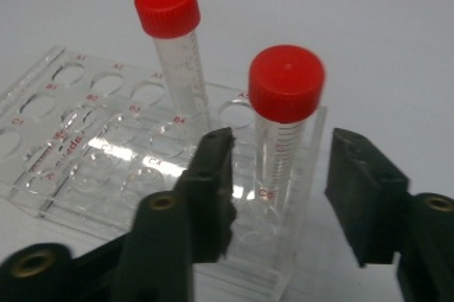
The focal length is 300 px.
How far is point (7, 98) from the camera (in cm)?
14.7
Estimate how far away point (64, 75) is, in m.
0.159
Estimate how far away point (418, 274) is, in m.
0.063
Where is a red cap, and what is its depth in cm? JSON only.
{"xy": [166, 6], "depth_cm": 9.6}
